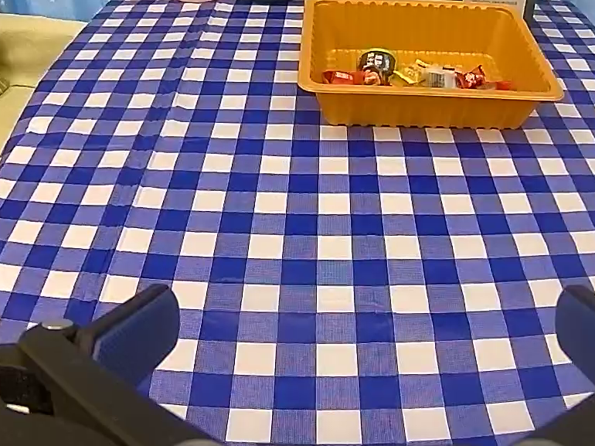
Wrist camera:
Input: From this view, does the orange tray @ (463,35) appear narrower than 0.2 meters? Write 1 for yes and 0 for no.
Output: 0
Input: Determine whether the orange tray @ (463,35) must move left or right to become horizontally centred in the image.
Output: left
